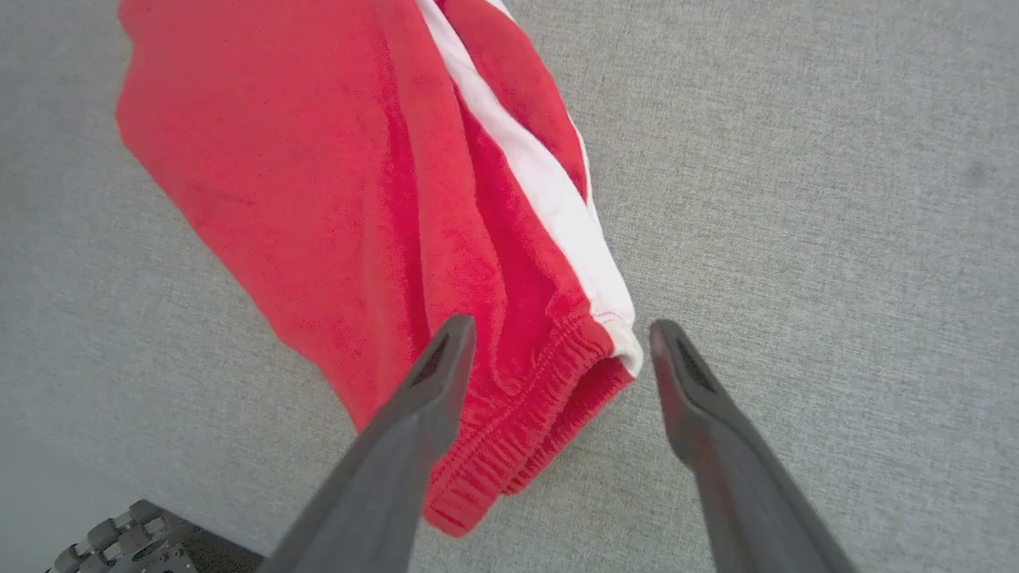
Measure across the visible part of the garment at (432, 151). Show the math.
Real span ≈ 16.3 cm
Endpoints: (251, 296), (542, 64)
Span in pixels = sqrt((542 - 251)^2 + (296 - 64)^2) = 372 px
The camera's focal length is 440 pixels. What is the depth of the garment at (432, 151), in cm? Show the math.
Depth = focal length * real span / span in pixels = 440 * 16.3 / 372 = 19.3 cm
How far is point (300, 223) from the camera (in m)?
0.197
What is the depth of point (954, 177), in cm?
16.3
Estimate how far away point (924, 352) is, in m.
0.152
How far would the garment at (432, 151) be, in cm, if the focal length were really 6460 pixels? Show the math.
Depth = focal length * real span / span in pixels = 6460 * 16.3 / 372 = 283.1 cm
